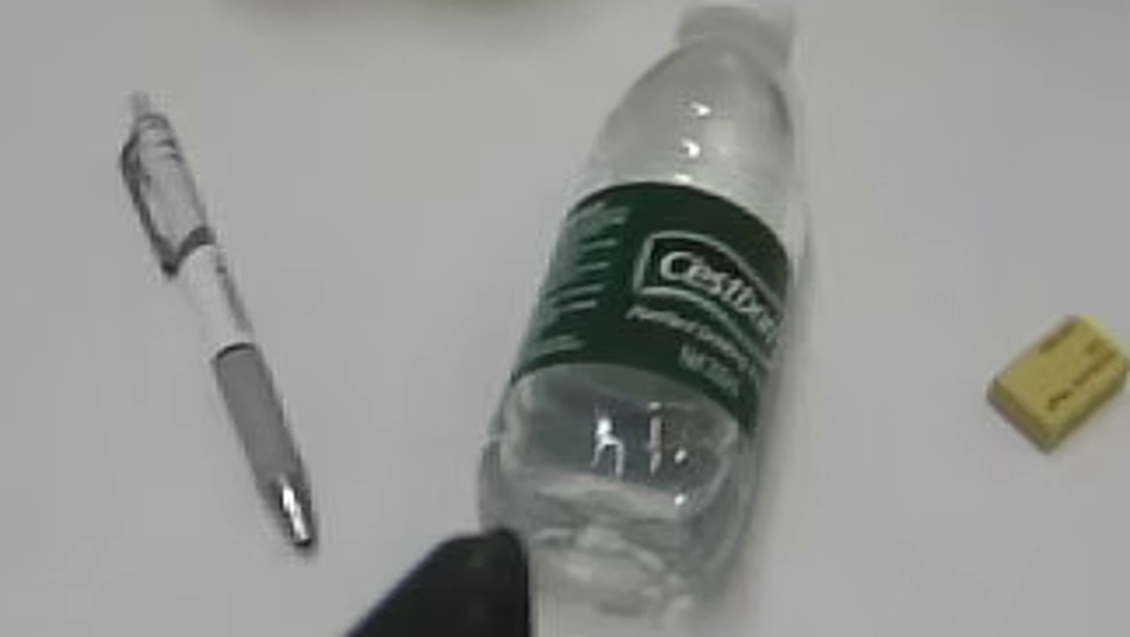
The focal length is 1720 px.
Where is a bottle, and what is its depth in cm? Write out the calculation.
Pixel: (624, 435)
Opposite edges: (548, 278), (781, 325)
Size in pixels = √((781 - 548)² + (325 - 278)²) = 238 px
True size ≈ 5.4 cm
Depth = focal length · true size / size in pixels = 1720 · 5.4 / 238 = 39.0 cm
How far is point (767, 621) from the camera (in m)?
0.388
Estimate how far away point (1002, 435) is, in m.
0.429
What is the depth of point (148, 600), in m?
0.376
